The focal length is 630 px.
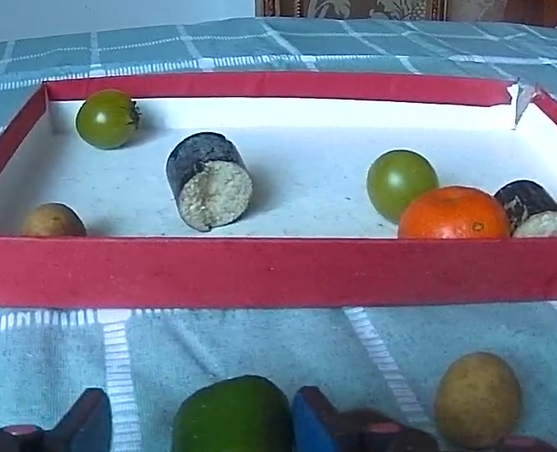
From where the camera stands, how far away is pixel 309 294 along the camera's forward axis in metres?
0.233

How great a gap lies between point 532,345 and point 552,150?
0.610 ft

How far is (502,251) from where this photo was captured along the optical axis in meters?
0.227

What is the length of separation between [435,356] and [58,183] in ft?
0.693

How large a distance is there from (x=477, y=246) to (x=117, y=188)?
0.589ft

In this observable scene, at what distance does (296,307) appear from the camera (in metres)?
0.238

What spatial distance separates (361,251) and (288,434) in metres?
0.084

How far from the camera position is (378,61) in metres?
0.541

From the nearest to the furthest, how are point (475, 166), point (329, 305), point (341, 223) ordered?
point (329, 305) → point (341, 223) → point (475, 166)

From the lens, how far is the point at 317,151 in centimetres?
35.9

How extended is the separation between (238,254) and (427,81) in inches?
9.20

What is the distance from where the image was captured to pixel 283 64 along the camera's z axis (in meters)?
0.526

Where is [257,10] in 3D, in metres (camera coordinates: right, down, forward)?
(-0.026, -0.320, 0.892)

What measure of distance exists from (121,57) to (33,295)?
379 mm

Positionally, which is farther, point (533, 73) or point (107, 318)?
point (533, 73)

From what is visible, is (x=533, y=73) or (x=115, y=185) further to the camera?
(x=533, y=73)

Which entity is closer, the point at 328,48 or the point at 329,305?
the point at 329,305

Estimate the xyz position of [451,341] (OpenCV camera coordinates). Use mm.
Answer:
(66, 43, 225)

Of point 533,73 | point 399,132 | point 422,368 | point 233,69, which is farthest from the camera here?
point 533,73

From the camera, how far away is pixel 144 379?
0.663 feet

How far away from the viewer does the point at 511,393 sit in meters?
0.174

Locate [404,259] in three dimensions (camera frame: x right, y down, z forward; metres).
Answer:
(0.046, 0.012, 0.225)

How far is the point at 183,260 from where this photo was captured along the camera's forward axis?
218 mm
